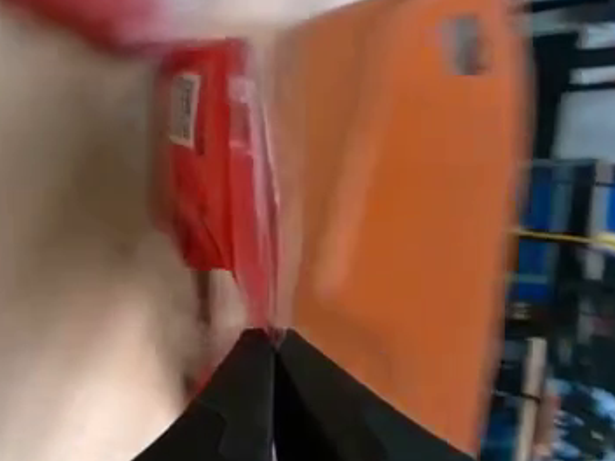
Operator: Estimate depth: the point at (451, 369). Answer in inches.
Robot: About 15.2 inches
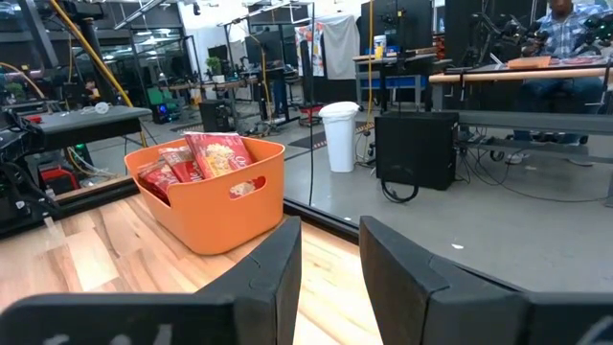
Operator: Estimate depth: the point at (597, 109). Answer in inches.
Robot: About 86.3 inches
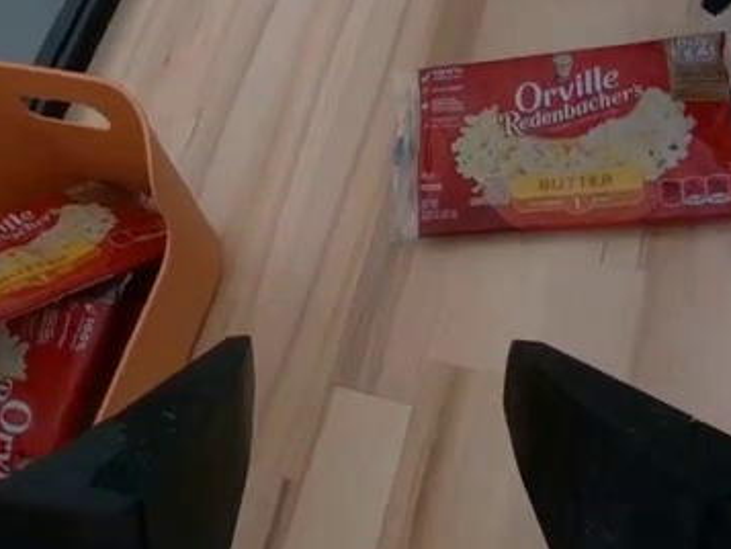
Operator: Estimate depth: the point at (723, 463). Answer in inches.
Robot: About 2.7 inches
